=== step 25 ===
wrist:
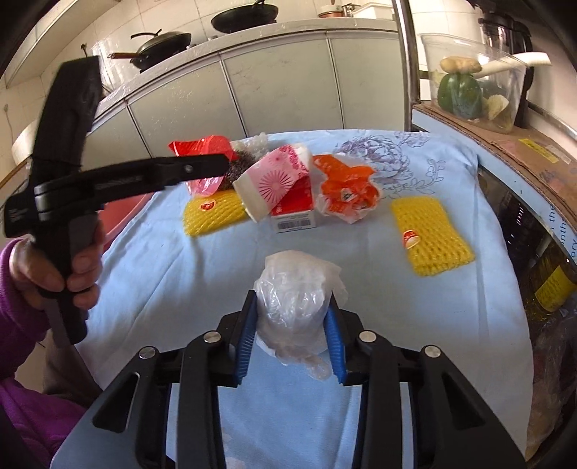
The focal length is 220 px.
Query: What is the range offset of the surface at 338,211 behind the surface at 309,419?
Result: About 9.0 cm.
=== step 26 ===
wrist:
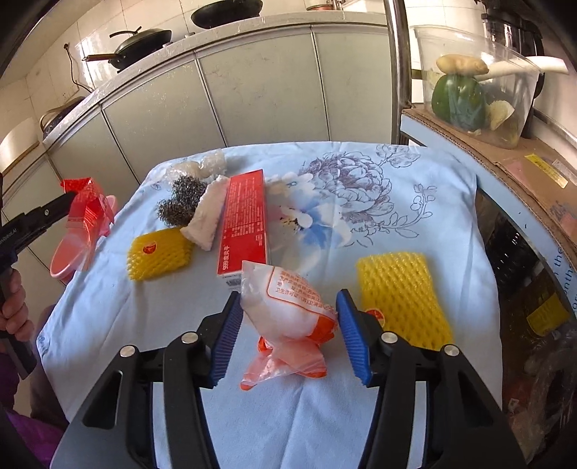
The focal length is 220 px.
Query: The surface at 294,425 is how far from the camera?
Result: About 9.8 cm.
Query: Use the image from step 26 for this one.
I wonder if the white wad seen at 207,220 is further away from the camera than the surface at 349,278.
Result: Yes.
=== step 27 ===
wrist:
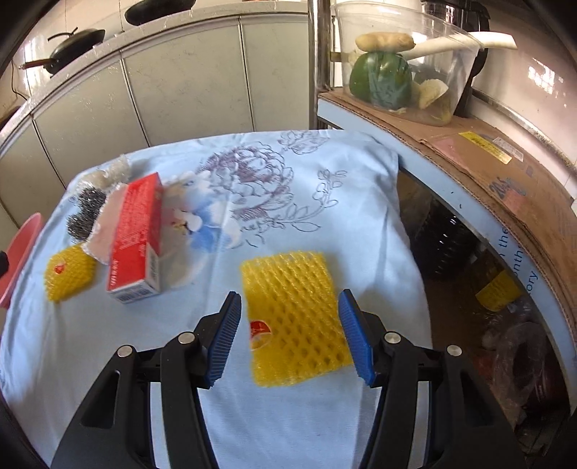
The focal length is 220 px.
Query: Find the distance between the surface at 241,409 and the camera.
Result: About 9.4 cm.
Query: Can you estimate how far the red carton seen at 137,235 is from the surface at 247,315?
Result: About 11.3 cm.
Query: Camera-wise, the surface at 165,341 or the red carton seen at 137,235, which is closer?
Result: The surface at 165,341.
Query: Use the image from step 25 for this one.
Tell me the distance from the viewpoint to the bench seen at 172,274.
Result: About 21.1 cm.
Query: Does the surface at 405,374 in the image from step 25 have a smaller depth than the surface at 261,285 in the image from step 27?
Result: Yes.
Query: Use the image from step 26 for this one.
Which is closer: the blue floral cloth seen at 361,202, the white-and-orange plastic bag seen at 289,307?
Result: The white-and-orange plastic bag.
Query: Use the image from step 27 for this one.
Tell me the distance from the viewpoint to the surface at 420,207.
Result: About 50.6 cm.
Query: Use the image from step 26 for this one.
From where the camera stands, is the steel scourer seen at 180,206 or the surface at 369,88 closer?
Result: The steel scourer seen at 180,206.
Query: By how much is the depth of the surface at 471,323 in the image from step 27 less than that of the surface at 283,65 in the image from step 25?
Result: 23.0 cm.
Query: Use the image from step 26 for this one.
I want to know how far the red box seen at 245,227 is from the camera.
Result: About 18.9 cm.
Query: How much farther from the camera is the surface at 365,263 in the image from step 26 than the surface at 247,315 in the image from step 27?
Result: 3.0 cm.
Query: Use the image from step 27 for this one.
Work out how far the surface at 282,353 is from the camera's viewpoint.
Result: About 10.5 cm.
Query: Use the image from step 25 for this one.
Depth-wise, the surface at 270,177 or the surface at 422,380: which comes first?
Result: The surface at 422,380.
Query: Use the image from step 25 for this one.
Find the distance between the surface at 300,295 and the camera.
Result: About 10.3 cm.
